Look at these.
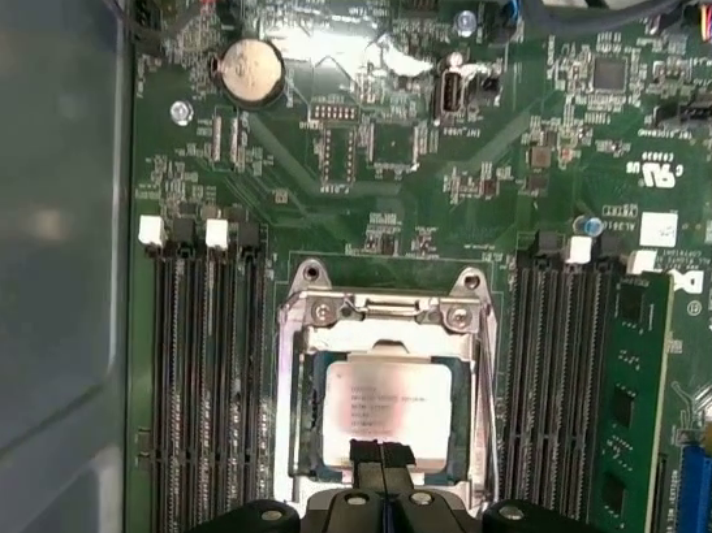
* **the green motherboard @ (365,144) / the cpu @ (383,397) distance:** 9 cm
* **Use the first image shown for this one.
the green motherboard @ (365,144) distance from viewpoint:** 18 cm
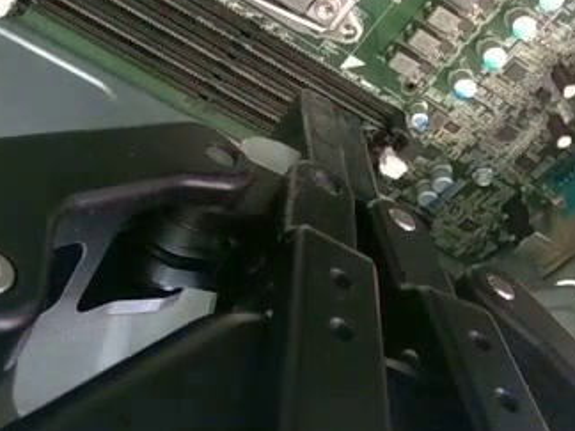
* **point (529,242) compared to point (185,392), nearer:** Point (185,392)
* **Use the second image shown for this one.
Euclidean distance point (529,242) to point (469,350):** 20 cm
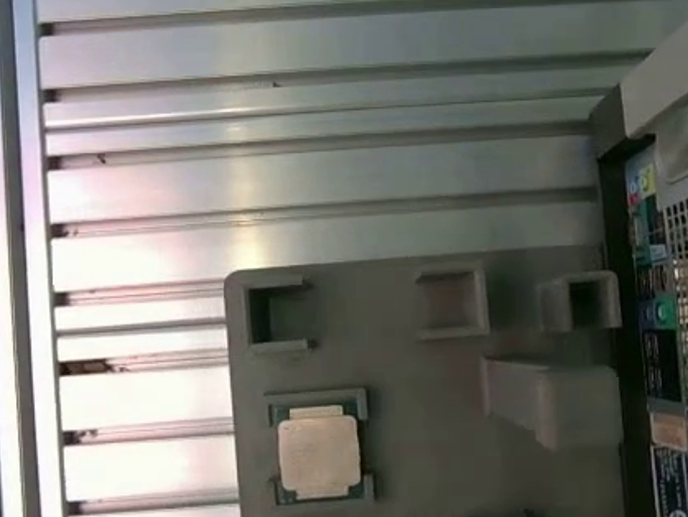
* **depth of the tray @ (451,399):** 36 cm
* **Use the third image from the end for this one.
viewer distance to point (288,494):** 18 cm
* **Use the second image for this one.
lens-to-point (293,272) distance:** 9 cm
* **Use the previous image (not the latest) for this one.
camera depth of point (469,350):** 9 cm
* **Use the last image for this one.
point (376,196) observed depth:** 38 cm
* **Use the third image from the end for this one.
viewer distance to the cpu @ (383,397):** 18 cm
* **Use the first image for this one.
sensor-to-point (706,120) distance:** 18 cm
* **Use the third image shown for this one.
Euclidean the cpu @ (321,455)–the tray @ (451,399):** 8 cm
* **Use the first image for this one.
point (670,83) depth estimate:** 18 cm
